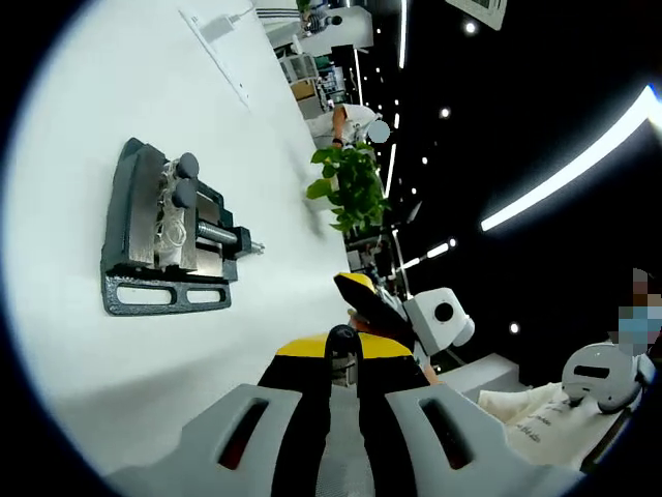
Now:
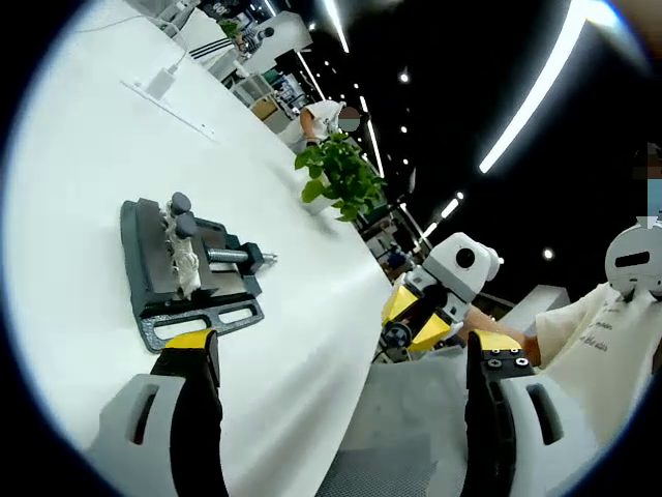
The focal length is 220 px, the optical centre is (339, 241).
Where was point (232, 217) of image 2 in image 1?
[233, 190]
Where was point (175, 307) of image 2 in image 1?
[146, 273]
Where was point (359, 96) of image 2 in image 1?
[395, 113]
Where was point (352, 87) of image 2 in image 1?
[392, 102]
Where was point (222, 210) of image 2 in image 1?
[226, 178]
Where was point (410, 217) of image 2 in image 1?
[397, 245]
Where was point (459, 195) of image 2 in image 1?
[452, 242]
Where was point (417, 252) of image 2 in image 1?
[391, 279]
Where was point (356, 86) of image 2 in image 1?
[396, 102]
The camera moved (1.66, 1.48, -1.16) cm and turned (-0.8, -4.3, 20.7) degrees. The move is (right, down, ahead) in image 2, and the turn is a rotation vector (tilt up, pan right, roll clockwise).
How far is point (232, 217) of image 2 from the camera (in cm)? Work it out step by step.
Same point in image 1: (233, 190)
Lens distortion: too large to triangulate
Estimated depth: about 31.0 cm
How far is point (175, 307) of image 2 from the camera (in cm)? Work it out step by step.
Same point in image 1: (146, 273)
Lens distortion: too large to triangulate
Estimated depth: about 12.5 cm
